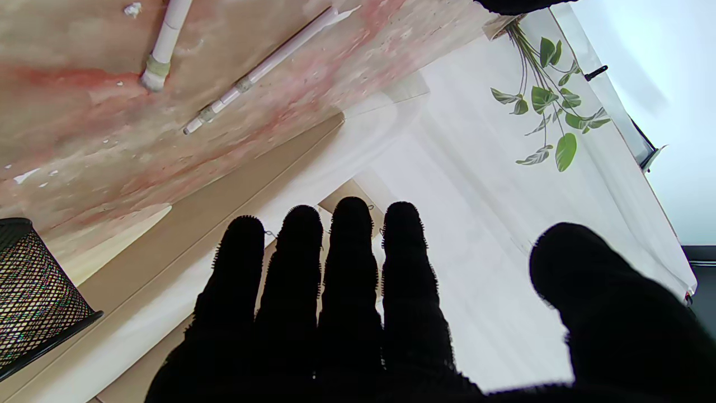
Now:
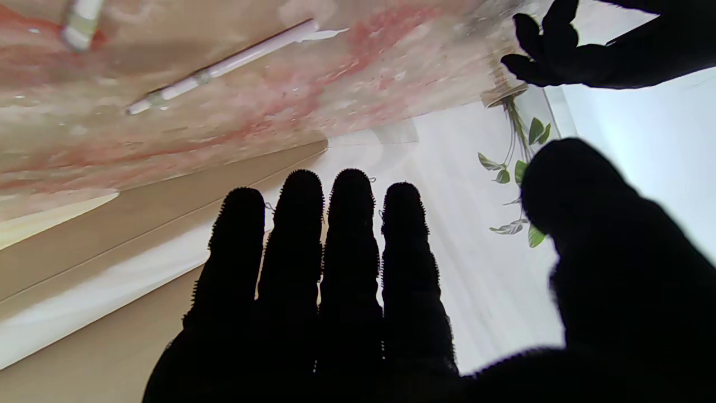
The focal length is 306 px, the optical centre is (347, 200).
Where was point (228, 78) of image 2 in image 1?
[262, 80]
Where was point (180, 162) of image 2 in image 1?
[220, 165]
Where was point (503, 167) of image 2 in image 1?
[519, 97]
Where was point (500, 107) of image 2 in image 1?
[505, 36]
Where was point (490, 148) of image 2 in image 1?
[502, 81]
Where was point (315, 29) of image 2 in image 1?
[334, 15]
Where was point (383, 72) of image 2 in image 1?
[392, 34]
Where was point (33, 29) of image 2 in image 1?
[119, 83]
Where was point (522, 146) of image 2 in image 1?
[535, 71]
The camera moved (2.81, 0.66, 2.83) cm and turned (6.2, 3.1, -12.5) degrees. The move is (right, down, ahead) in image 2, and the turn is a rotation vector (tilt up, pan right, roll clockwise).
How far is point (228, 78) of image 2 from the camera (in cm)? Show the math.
Same point in image 1: (262, 80)
Lens distortion: small
Corrected for the turn = (262, 80) rotated by (-6.2, -3.1, 12.5) degrees = (272, 98)
Parallax in x = 272 - 228 = 44 px
Pixels from centre = 272 - 347 = -75 px
Depth = (focal length * move right - pixels from centre * move ahead) / parallax = (306 * 2.81 - (-75) * 2.83) / 44 = (859.86 - (-212.25)) / 44 = 1072.11 / 44 = 24.4 cm
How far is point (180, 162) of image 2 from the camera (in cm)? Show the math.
Same point in image 1: (220, 165)
Lens distortion: small
Corrected for the turn = (220, 165) rotated by (-6.2, -3.1, 12.5) degrees = (209, 169)
Parallax in x = 209 - 180 = 29 px
Pixels from centre = 209 - 347 = -138 px
Depth = (focal length * move right - pixels from centre * move ahead) / parallax = (306 * 2.81 - (-138) * 2.83) / 29 = (859.86 - (-390.54)) / 29 = 1250.4 / 29 = 43.1 cm
